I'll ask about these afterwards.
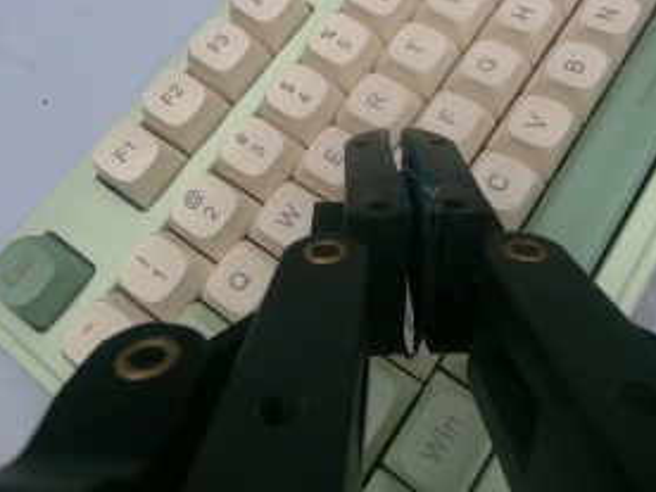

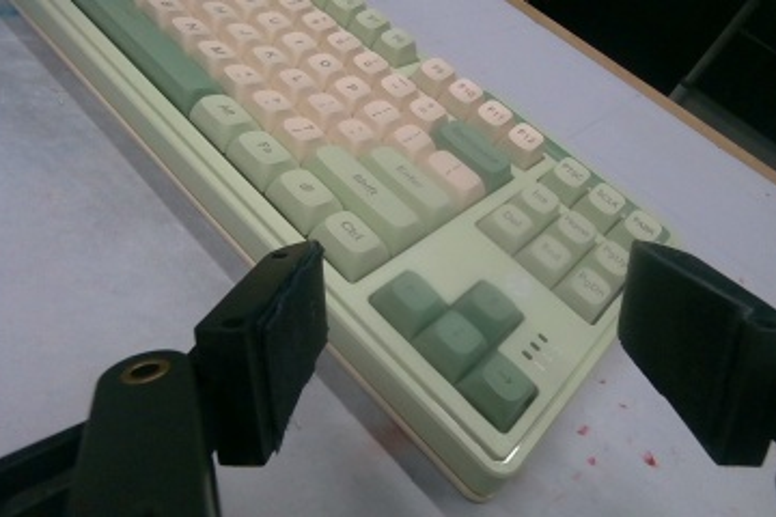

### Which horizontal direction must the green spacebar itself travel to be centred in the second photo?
right

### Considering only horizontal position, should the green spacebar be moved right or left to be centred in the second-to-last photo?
left

